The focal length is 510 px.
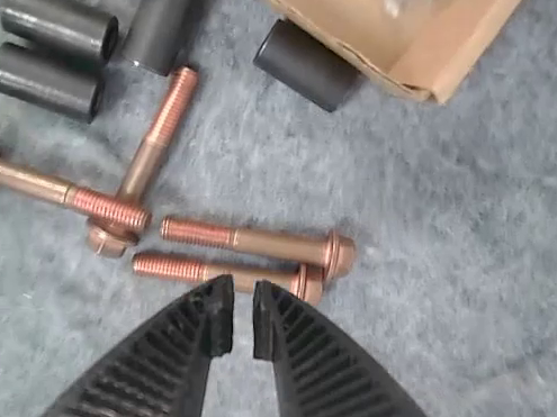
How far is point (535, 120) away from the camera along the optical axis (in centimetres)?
19.7

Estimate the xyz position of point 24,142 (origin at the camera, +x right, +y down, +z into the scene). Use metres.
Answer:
(-0.095, -0.025, 0.192)

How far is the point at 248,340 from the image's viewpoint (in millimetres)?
211

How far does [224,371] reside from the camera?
0.703 feet

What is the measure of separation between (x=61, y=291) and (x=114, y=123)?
71mm

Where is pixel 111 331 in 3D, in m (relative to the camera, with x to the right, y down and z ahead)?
(-0.068, 0.050, 0.208)

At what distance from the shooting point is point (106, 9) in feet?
0.604

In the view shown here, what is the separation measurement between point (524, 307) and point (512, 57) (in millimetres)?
102

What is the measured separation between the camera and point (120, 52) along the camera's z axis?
0.188m

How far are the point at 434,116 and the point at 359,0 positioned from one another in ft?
0.169

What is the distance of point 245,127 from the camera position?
194 mm

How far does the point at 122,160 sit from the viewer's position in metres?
0.194

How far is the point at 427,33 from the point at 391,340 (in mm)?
123

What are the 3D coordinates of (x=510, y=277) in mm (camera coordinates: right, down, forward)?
(96, 28, 210)

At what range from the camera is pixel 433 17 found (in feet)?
0.612

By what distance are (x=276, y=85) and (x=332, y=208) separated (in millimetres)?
52

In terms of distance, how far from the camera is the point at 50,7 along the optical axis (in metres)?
0.172
